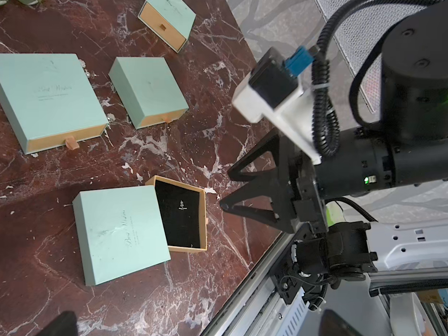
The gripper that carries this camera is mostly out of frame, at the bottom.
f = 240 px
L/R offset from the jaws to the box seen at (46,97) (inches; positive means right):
-6.5
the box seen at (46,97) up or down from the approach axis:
up
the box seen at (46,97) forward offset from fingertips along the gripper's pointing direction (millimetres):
217
